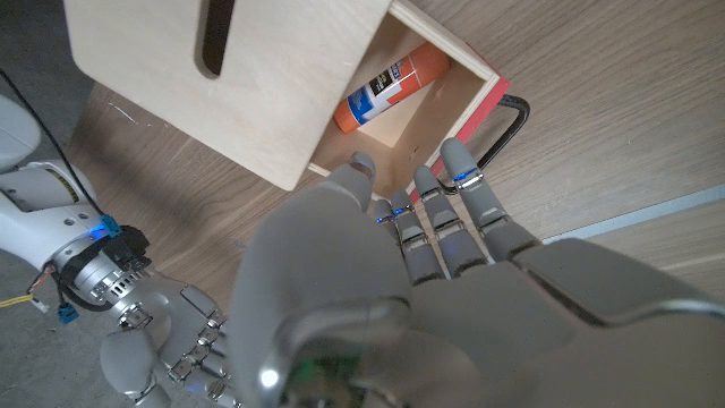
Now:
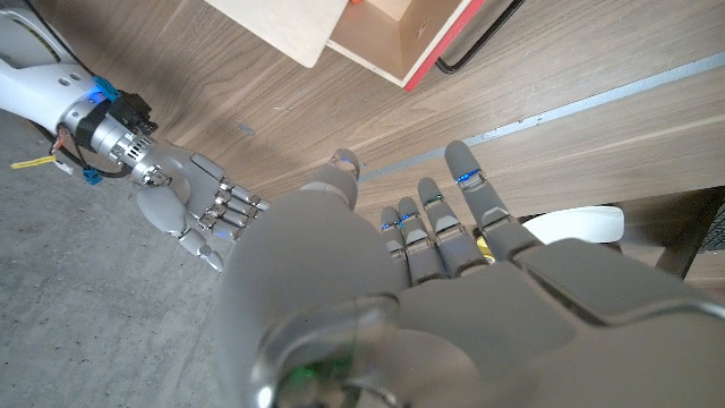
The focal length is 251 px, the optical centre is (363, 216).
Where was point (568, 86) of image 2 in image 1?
[587, 206]
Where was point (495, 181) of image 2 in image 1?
hidden
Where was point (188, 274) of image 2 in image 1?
out of view
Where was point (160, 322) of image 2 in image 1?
out of view
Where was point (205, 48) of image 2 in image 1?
[208, 172]
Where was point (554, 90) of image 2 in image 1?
[572, 209]
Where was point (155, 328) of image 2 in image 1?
out of view
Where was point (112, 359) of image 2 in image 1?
out of view
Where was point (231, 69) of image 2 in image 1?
[231, 191]
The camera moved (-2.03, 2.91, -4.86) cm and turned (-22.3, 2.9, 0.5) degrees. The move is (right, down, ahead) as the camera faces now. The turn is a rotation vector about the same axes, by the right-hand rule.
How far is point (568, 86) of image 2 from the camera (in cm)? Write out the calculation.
Match in image 1: (587, 206)
Lens distortion: small, but non-square pixels can throw off triangulation
Estimated depth: about 32.7 cm
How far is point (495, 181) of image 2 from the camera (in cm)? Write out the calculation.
Match in image 1: hidden, so can't triangulate
Estimated depth: about 49.4 cm
